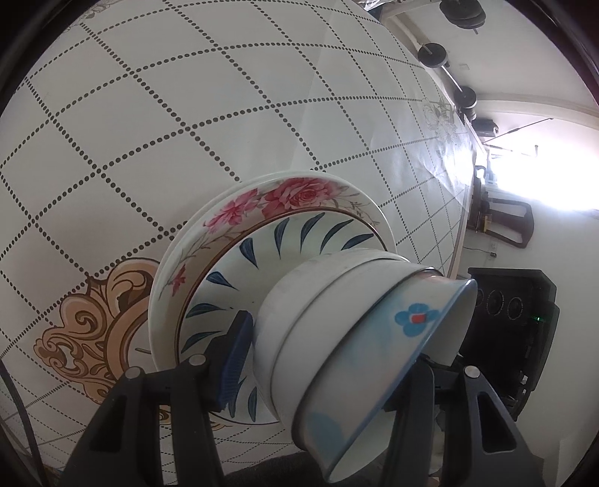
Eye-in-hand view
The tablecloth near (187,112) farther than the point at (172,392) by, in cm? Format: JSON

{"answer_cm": 5.4}

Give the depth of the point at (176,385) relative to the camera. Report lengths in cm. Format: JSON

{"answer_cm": 6.2}

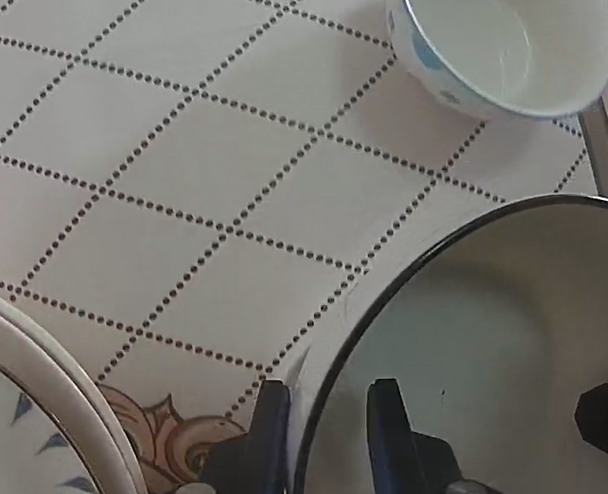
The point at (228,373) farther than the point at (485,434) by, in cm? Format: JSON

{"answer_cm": 9.5}

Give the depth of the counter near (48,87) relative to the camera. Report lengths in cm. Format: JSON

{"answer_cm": 22.8}

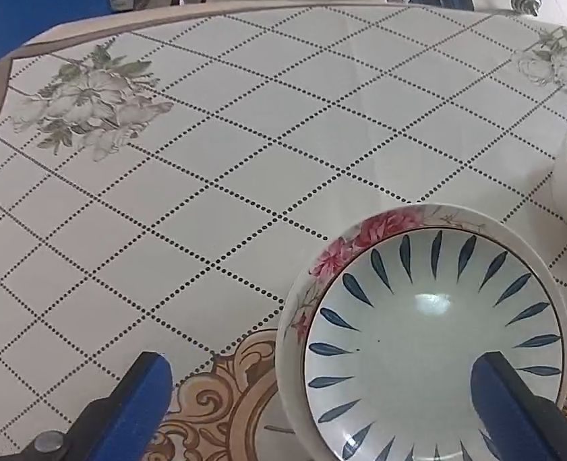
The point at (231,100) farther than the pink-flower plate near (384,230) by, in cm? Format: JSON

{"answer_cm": 9.1}

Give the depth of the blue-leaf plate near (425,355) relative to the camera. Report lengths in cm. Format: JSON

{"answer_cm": 26.2}

